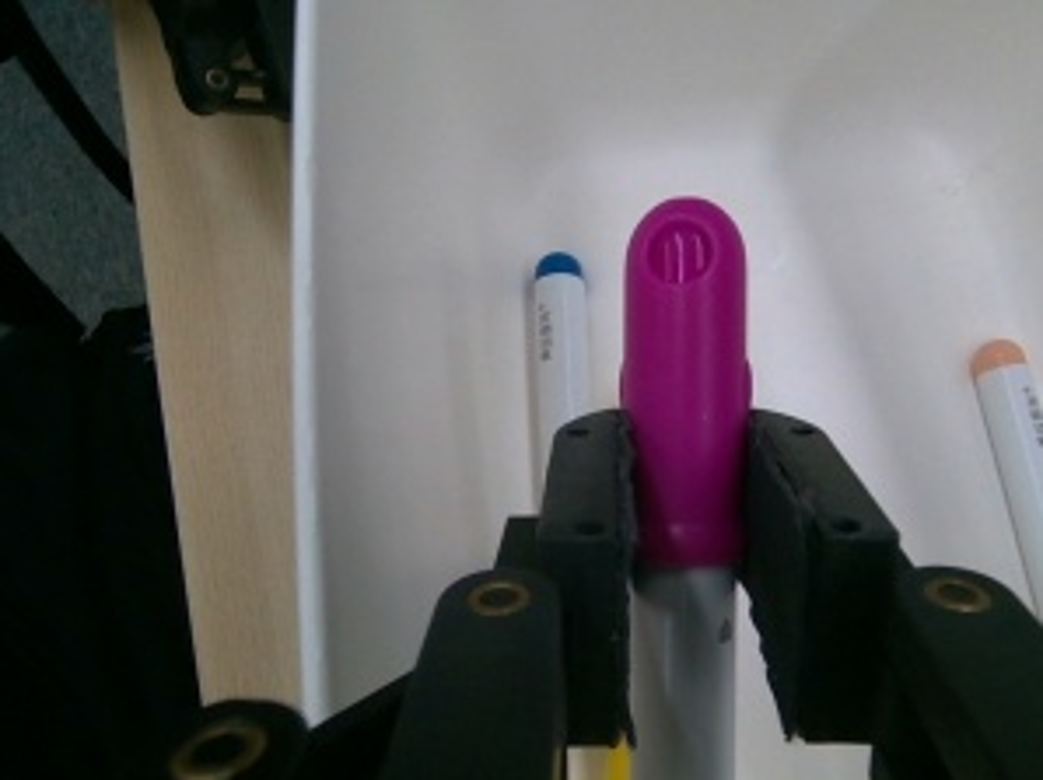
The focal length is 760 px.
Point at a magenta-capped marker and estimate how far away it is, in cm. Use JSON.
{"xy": [687, 376], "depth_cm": 10.0}
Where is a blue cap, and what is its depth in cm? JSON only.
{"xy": [558, 264], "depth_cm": 22.1}
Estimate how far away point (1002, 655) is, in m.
0.061
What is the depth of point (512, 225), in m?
0.227
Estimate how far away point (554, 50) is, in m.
0.205
